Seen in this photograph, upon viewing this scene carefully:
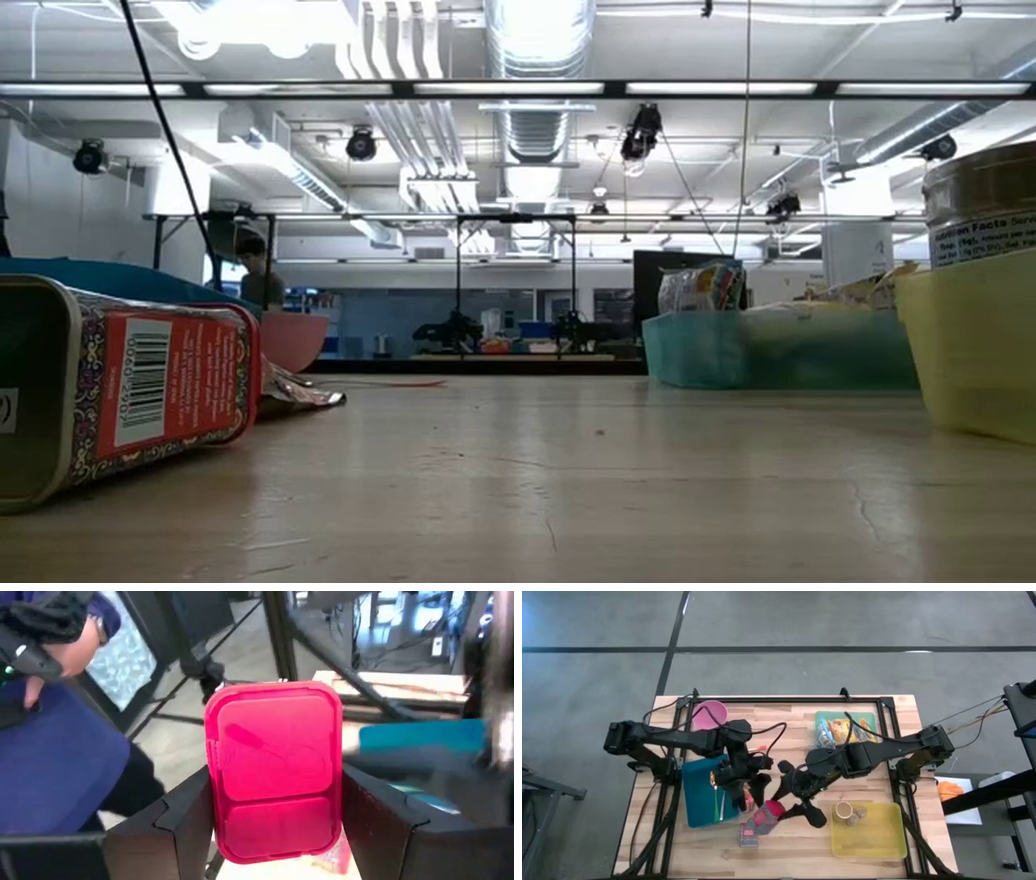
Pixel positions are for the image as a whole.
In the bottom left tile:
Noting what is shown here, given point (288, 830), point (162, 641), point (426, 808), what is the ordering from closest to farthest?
point (426, 808) < point (288, 830) < point (162, 641)

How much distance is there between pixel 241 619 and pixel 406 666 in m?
2.204

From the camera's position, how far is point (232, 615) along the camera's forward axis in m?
3.371

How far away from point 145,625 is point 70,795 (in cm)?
236.2

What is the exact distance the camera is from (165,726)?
7.244 ft

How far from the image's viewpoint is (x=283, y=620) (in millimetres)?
476

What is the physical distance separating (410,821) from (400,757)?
0.075 m

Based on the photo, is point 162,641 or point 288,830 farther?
point 162,641

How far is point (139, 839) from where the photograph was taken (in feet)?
0.154

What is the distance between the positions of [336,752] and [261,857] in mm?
46

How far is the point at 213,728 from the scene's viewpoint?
85 millimetres

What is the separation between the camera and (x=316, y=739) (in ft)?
0.292

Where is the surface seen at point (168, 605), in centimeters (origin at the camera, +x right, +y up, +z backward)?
(-18.3, 27.5, -55.4)

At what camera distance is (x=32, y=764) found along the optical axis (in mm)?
504

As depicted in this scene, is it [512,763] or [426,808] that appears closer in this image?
[426,808]

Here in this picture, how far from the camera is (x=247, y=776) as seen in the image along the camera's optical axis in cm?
8.9

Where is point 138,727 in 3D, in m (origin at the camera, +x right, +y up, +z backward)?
(-1.028, 0.064, -2.301)
